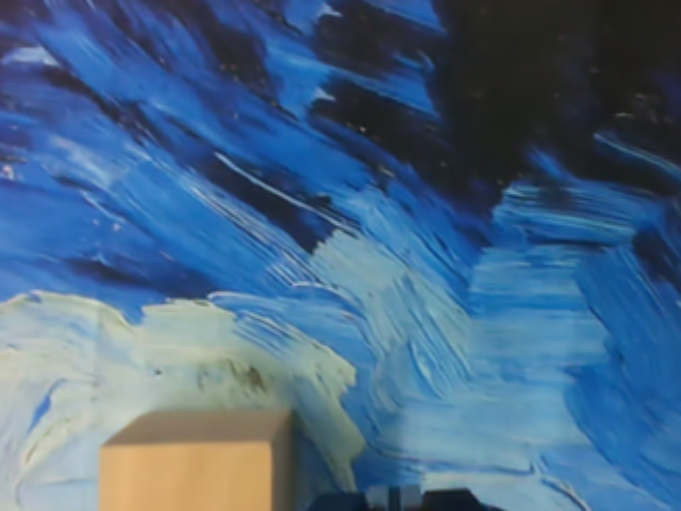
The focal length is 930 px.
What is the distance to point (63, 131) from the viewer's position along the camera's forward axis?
0.374 metres

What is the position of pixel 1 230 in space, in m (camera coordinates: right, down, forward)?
(-0.131, -0.010, 0.375)

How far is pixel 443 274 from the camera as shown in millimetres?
372

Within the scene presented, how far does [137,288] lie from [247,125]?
0.253 ft

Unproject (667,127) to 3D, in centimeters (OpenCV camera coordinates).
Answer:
(13.2, -5.2, 36.9)

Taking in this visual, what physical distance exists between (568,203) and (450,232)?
4.9 cm

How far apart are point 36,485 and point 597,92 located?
27.0 centimetres

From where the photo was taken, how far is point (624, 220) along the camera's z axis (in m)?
0.370

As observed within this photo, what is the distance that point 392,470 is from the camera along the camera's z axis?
1.225 feet

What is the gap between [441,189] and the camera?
372 mm

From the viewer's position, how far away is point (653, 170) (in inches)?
14.53

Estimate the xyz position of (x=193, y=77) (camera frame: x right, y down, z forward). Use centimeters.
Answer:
(-5.7, -7.0, 37.3)

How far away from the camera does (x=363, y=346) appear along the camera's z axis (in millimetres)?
373

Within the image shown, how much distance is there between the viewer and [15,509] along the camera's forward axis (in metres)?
0.376

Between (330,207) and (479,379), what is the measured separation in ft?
0.299

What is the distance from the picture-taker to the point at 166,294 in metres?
0.374

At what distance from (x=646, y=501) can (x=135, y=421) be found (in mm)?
203

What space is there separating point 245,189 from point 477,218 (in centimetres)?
9.3
